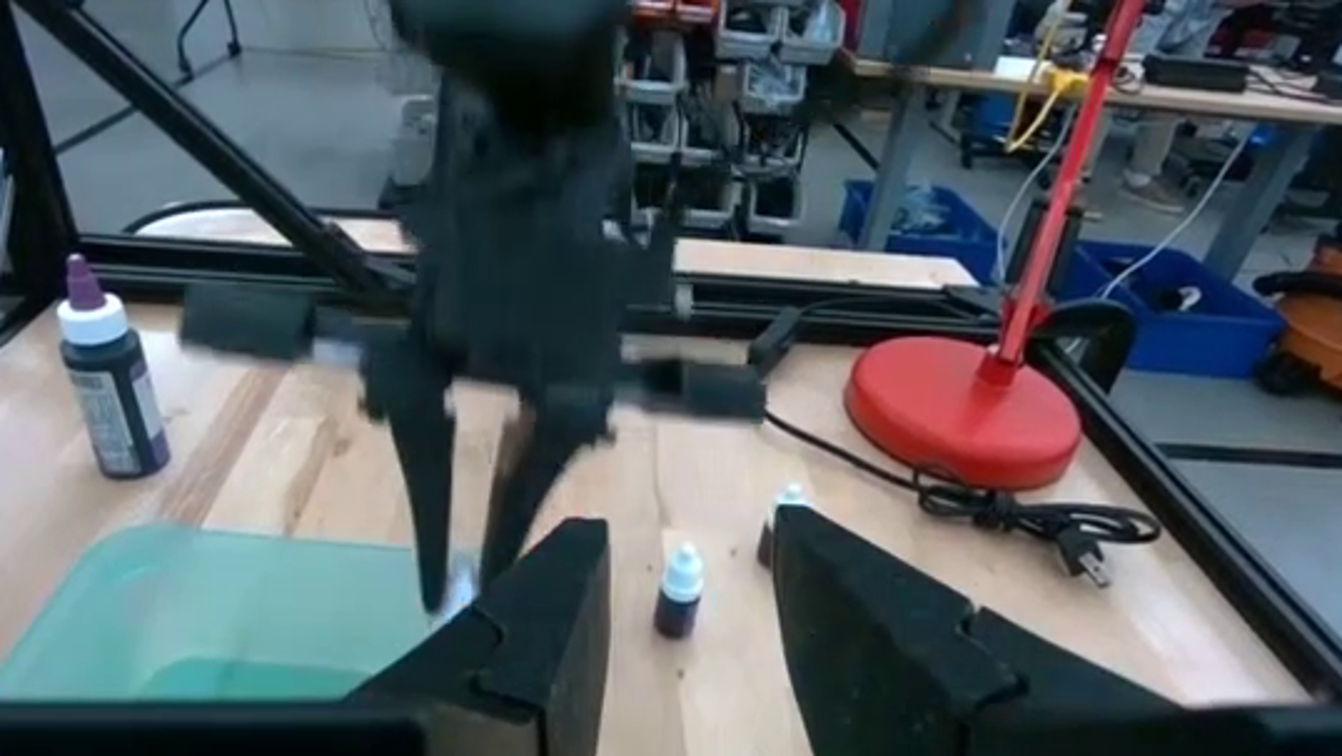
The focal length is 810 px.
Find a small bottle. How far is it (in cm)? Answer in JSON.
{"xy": [103, 358], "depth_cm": 38.2}
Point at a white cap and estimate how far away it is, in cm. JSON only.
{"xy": [679, 580], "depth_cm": 35.9}
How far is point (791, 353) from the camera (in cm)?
59.1
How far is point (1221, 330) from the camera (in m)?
2.214
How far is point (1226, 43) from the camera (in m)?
2.773
